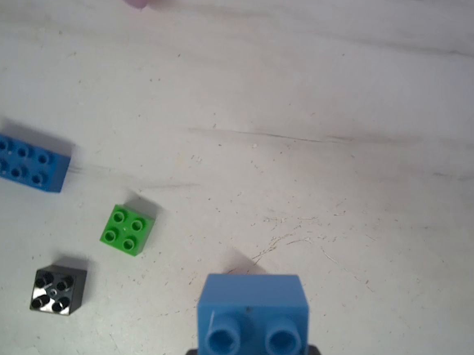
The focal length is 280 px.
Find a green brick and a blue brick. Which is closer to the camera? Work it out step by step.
Green brick: pixel (129, 227), depth ≈ 23.4 cm
Blue brick: pixel (252, 310), depth ≈ 7.5 cm
Compare the depths: 7.5 < 23.4
Closer to the camera: blue brick
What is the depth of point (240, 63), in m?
0.263
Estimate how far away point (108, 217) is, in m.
0.250
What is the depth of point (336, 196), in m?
0.275
